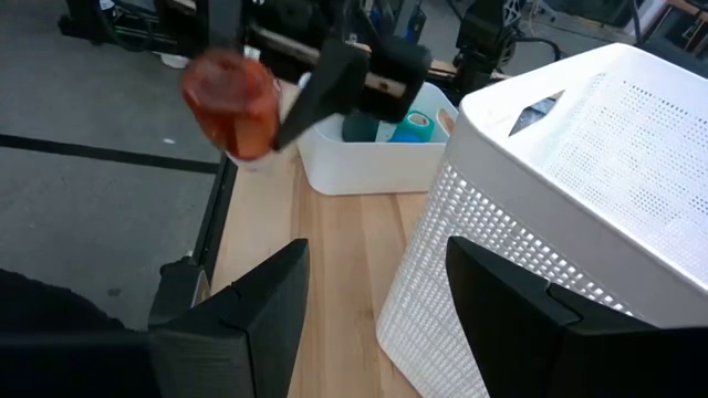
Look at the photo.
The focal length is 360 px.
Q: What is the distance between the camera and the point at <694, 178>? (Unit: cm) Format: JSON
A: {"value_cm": 31.9}
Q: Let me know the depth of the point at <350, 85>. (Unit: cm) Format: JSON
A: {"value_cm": 23.6}
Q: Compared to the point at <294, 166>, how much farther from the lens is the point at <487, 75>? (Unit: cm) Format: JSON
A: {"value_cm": 17.8}
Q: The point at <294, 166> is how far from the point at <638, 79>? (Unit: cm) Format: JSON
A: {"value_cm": 35.4}
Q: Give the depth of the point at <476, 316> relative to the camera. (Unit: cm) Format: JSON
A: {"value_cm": 9.2}
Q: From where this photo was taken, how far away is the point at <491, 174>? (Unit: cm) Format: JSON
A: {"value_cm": 16.0}
